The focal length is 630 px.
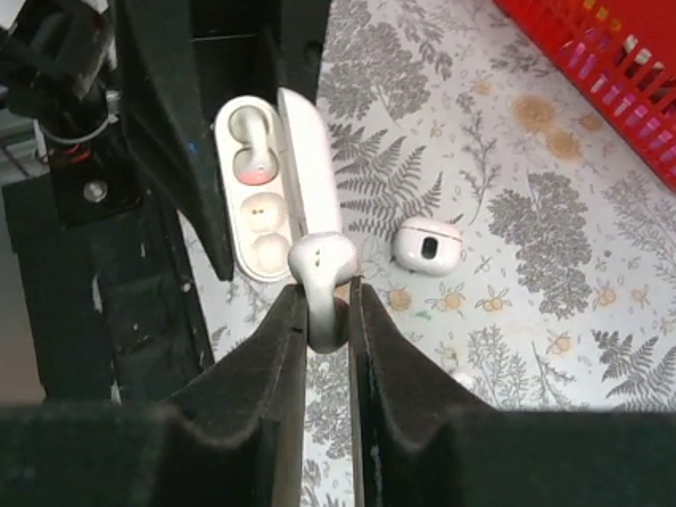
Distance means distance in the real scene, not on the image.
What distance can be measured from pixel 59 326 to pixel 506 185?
1.289ft

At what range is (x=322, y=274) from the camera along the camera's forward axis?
0.151 meters

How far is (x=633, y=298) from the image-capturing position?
524 mm

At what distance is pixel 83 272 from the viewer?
513mm

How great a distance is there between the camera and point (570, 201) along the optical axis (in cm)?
54.9

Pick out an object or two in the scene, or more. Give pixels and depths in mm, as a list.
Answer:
- earbud (325,278): 150 mm

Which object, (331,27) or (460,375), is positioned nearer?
(460,375)

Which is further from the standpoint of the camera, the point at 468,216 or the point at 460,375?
the point at 468,216

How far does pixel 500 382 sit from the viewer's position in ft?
1.635

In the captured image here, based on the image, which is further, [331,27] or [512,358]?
[331,27]

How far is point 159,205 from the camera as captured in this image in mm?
535

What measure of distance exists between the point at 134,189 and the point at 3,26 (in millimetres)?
167

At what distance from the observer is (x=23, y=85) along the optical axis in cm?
43.5

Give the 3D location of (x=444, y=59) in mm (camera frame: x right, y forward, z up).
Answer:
(102, 590, 186)

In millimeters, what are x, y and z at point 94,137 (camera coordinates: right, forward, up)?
(-211, 535, 101)

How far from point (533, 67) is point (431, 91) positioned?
0.344ft

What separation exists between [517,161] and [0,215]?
45.2 cm

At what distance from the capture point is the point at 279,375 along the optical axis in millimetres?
90
